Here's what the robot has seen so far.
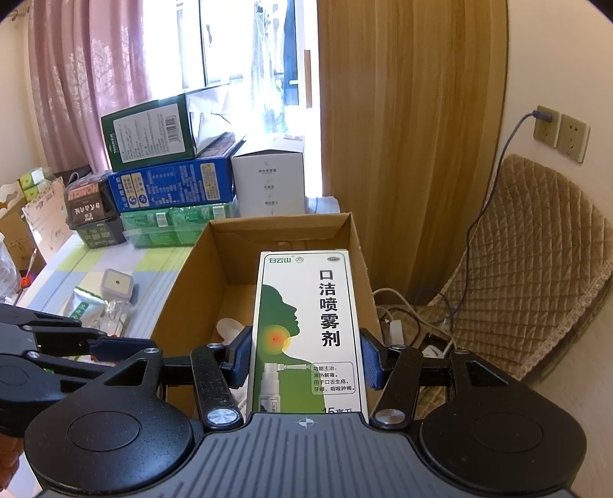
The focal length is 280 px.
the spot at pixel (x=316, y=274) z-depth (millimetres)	149
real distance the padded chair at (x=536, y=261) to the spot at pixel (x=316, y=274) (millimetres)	559
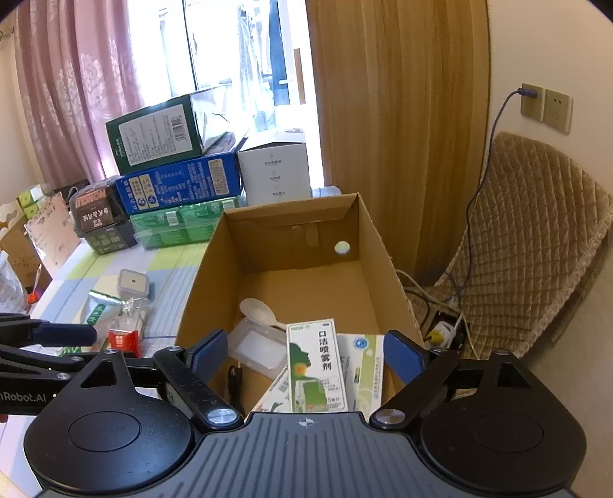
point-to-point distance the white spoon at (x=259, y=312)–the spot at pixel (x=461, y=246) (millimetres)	652
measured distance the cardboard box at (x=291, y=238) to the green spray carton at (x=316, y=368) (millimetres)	229
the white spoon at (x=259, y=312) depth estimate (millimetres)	404
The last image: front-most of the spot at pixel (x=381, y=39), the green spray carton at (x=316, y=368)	green spray carton at (x=316, y=368)
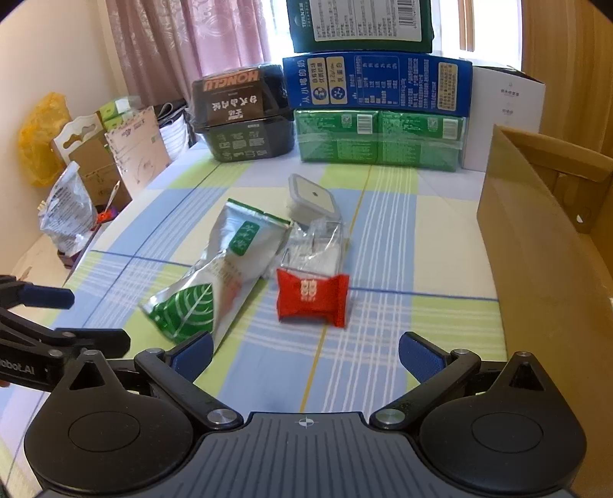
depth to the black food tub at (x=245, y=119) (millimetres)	426
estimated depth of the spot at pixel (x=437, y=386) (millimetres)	67
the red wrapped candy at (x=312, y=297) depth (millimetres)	236
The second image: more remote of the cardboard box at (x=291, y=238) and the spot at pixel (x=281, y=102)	spot at pixel (x=281, y=102)
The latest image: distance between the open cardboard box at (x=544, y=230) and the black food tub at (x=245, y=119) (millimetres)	442
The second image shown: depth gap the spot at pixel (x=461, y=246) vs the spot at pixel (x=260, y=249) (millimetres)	301
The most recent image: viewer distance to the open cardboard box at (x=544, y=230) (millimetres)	144
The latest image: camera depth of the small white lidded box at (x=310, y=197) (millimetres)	309
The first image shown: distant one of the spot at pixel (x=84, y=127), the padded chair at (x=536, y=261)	spot at pixel (x=84, y=127)
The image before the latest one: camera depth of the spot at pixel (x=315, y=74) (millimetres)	554
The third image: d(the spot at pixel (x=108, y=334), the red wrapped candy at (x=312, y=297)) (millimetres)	158
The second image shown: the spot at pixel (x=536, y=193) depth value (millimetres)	456
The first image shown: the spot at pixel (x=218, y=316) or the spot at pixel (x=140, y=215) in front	spot at pixel (x=218, y=316)
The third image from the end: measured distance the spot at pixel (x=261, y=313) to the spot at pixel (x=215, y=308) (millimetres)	300
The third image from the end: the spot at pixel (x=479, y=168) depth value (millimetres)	663
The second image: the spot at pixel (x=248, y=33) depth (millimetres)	1459
